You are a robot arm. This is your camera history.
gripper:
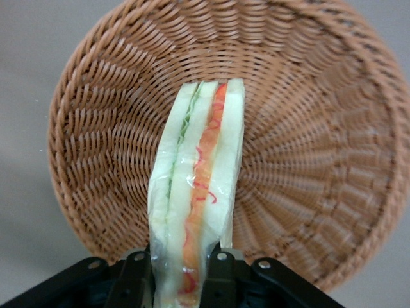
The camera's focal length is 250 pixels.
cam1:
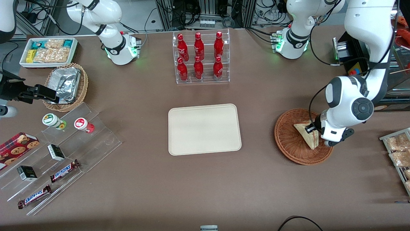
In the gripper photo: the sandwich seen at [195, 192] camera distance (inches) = 5.4
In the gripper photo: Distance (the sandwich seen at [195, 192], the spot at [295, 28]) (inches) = 5.5
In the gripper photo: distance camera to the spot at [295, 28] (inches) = 7.0
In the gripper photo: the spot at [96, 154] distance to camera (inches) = 9.3
